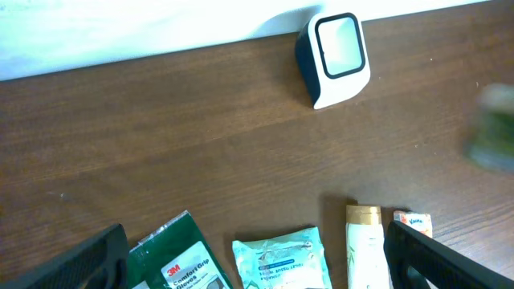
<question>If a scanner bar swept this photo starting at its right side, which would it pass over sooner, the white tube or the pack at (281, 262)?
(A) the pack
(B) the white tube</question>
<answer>B</answer>
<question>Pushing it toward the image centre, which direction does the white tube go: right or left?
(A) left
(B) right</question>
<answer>A</answer>
